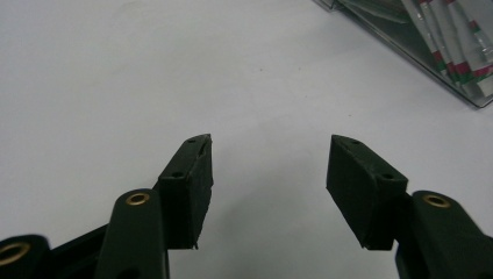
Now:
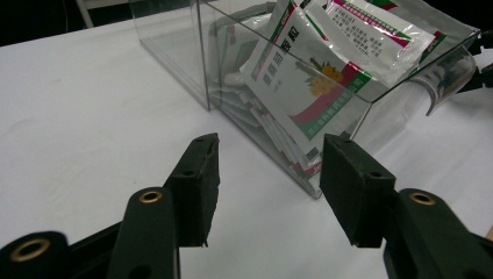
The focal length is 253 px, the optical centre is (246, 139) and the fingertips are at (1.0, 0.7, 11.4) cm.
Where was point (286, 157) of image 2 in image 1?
[442, 58]
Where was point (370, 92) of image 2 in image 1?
out of view
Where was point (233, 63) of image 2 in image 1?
out of view
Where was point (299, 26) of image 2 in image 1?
out of view
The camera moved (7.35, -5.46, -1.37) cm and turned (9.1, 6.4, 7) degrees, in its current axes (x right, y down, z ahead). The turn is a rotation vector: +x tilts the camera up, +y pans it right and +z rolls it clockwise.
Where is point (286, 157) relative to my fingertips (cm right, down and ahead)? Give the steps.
Match in image 1: (442, 58)
Lens distortion: small
Corrected for the turn = (442, 58) rotated by (-9.1, -6.4, -7) degrees = (386, 86)
Shift in x = 386 - 286 = 100 px
Pixels from centre = 386 - 246 = 140 px
Depth = (focal length * move right - pixels from centre * move ahead) / shift = (253 * 7.35 - 140 * (-1.37)) / 100 = (1859.55 - (-191.8)) / 100 = 2051.35 / 100 = 20.5 cm
Right of the camera = (x - centre x) * depth / focal length = (286 - 246) * 20.5 / 253 = 3.2 cm
Down from the camera = (y - centre y) * depth / focal length = (157 - 139) * 20.5 / 253 = 1.5 cm
Offset = (right, down, depth) - fingertips = (3.2, 1.5, 20.5) - (1.0, 0.7, 11.4) = (2.2, 0.8, 9.1) cm
Would closing now pinch that exact spot? no
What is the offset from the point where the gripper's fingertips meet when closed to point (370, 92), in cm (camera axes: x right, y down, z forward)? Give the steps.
Match in image 1: out of view, so can't triangulate
Depth by eye: about 13.2 cm
Right of the camera = (x - centre x) * depth / focal length = (370 - 246) * 13.2 / 253 = 6.5 cm
Down from the camera = (y - centre y) * depth / focal length = (92 - 139) * 13.2 / 253 = -2.5 cm
Offset = (right, down, depth) - fingertips = (6.5, -2.5, 13.2) - (1.0, 0.7, 11.4) = (5.5, -3.2, 1.8) cm
Would closing now pinch that exact spot? no
